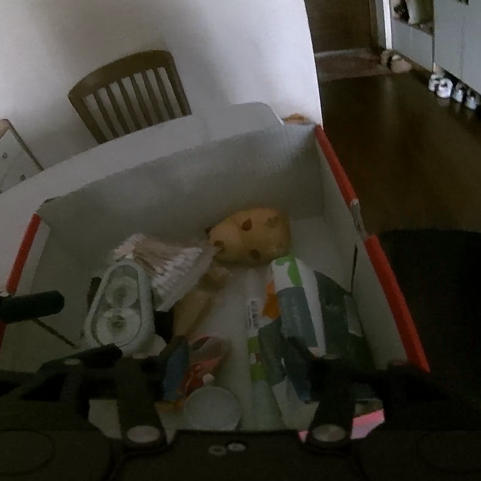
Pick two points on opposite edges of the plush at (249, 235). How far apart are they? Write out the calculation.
Actual size: about 4.8 cm
Endpoints: (245, 211), (255, 265)
Size in pixels = sqrt((255 - 245)^2 + (265 - 211)^2) = 55 px
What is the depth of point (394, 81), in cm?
183.3
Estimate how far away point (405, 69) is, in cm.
187.9
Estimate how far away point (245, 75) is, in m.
1.049
